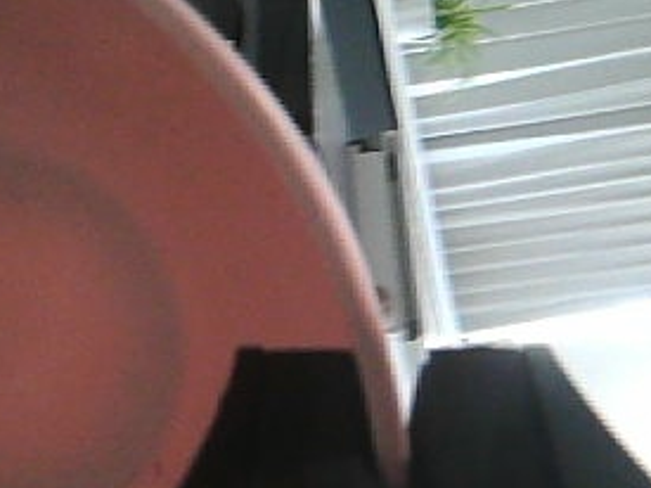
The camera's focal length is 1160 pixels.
Q: Find the real distance, not the image one, between the spot at [91, 458] and the spot at [316, 302]. Roughly is fine.
A: 5 cm
Q: Say which is more distant from the camera: the spot at [316, 302] or the spot at [370, 380].
A: the spot at [316, 302]
Q: What distance is the spot at [133, 41] from the camera at? Roughly is fine.
A: 13 cm
Q: Estimate the camera's range to the spot at [566, 472]. Roughly is fine.
A: 9 cm
Q: Would you say the spot at [69, 425] lies more than 8 cm from where the camera is? Answer yes or no.
A: yes
Q: Along the viewing direction, how far away is the spot at [3, 467]? Roughly is fine.
A: 17 cm
Q: distance from camera to the spot at [91, 458]? Roughly is fine.
A: 17 cm
